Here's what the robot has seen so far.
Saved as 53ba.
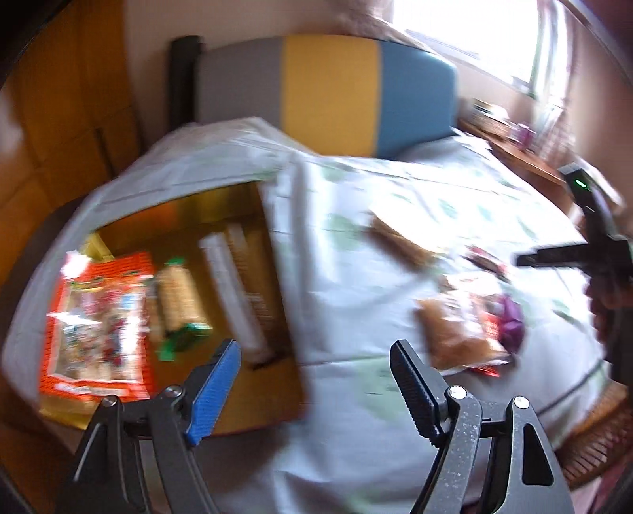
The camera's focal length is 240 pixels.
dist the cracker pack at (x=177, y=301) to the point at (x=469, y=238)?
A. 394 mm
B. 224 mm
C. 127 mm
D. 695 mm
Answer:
A
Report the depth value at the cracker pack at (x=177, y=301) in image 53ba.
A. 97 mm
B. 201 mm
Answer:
B
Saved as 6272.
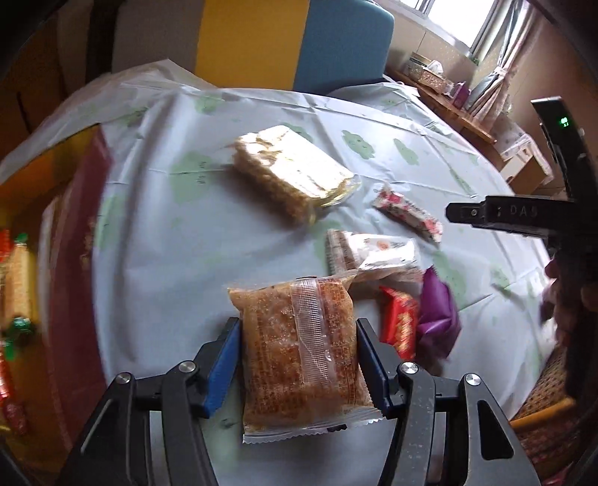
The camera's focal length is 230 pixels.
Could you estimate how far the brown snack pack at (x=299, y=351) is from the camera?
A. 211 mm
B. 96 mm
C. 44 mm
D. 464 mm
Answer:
B
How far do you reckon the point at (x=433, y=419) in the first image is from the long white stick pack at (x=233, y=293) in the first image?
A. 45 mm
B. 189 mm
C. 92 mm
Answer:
B
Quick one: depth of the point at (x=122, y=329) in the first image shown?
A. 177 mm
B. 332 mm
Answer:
A
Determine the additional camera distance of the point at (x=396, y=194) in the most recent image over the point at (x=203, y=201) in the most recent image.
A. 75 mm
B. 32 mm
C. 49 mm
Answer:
C
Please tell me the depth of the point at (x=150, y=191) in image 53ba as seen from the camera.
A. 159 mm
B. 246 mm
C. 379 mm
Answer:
C
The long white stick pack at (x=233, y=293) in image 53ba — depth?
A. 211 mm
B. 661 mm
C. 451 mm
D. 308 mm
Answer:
A
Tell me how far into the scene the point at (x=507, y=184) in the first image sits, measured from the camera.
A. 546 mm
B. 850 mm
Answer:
A
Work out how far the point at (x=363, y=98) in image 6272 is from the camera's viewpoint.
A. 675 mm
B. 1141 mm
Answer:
A
